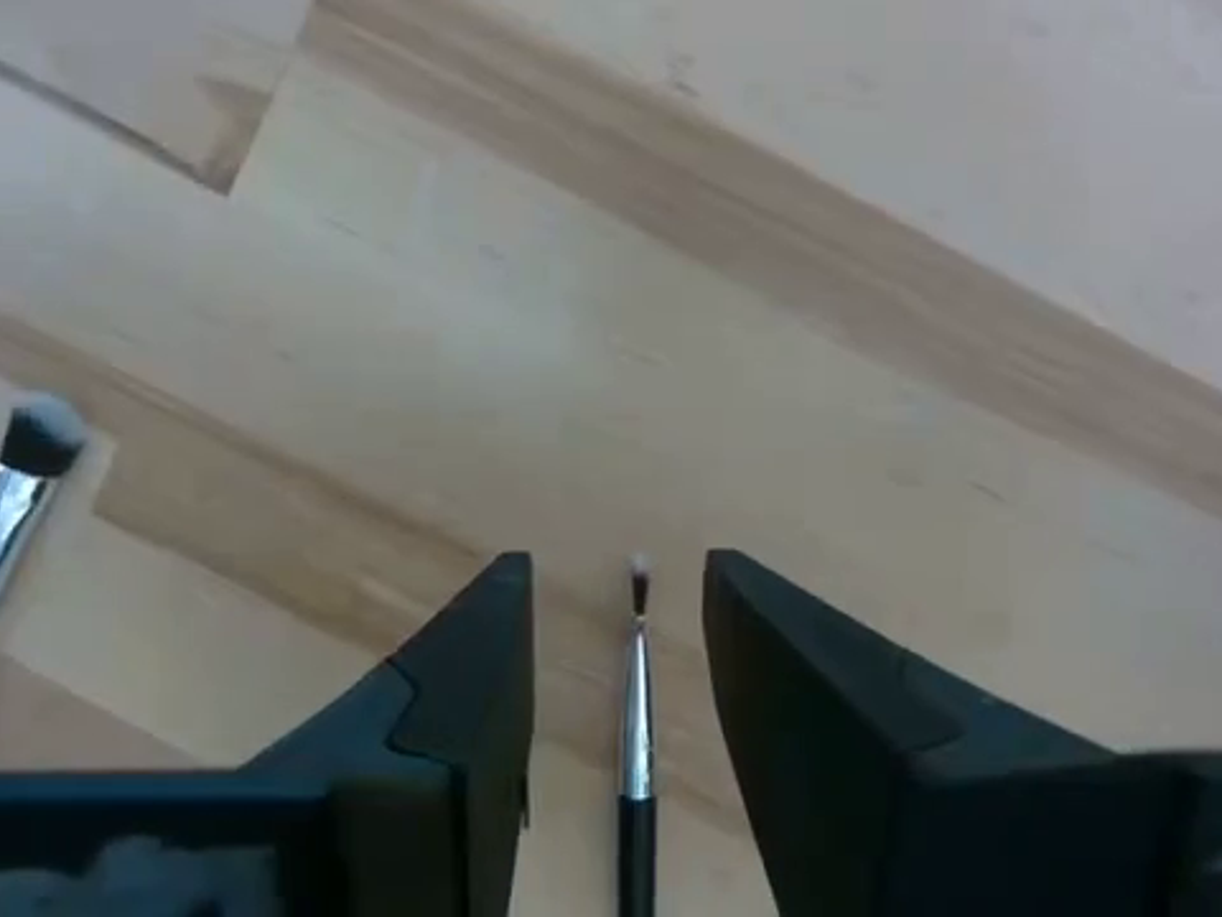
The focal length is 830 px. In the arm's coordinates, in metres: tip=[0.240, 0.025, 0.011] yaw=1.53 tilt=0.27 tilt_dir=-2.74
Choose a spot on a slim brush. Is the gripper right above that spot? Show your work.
Slim brush: pixel (635, 701)
Where the gripper would land: (639, 548)
Error right in the picture ≈ -0.001 m
Error up in the picture ≈ -0.025 m
Picture right, in the arm's axes = (cos(yaw), sin(yaw)) = (cos(1.53), sin(1.53)) = (0.041, 0.999)
Picture up, in the arm's axes = (-sin(yaw), cos(yaw)) = (-0.999, 0.041)
Move = error right × picture right + error up × picture up = -0.001 × (0.041, 0.999) + (-0.025) × (-0.999, 0.041) = (0.025, -0.002) m
New position = tip + move = (0.240, 0.025) + (0.025, -0.002) = (0.265, 0.023) m
Distance to move = √(0.025² + (-0.002)²) = 0.025 m
Lined up (within 0.02 m)? 0.025 ≥ 0.02, so no
